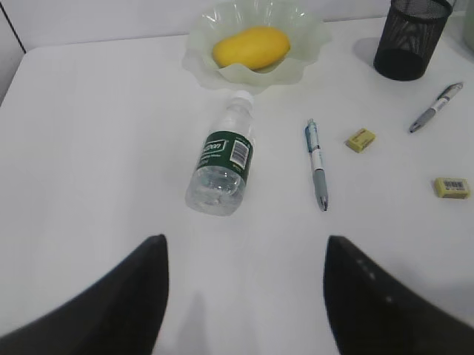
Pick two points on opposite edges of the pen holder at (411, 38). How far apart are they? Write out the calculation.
Real size ≈ 7.5 cm
Opposite edges: (383, 29), (436, 45)
Size in pixels = sqrt((436 - 383)^2 + (45 - 29)^2) = 55 px
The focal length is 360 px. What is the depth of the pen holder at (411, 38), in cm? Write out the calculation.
Depth = focal length * real size / size in pixels = 360 * 7.5 / 55 = 49.1 cm
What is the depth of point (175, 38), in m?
0.643
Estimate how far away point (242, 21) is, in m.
0.619
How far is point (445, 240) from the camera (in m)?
0.376
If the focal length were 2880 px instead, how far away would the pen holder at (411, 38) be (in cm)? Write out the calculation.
Depth = focal length * real size / size in pixels = 2880 * 7.5 / 55 = 392.7 cm
